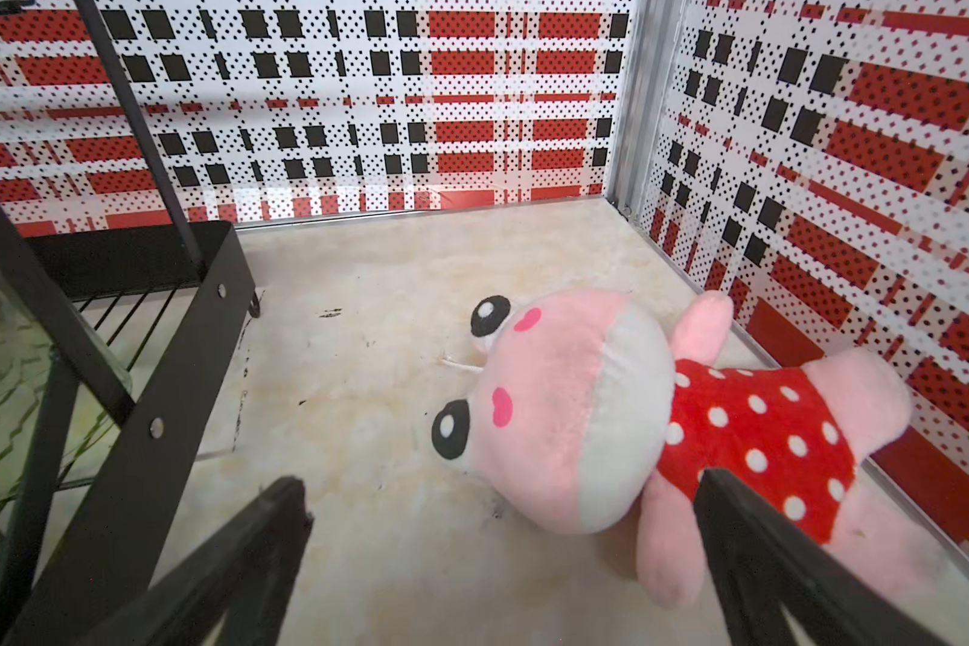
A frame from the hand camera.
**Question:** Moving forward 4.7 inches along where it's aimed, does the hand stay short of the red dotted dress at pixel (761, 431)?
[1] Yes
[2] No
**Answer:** 2

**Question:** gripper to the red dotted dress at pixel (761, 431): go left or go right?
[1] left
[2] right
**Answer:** 2

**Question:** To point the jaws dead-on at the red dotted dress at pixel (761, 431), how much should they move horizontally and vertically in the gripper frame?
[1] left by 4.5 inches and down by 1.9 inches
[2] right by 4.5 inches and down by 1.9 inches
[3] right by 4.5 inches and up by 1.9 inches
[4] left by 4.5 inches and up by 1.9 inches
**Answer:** 2

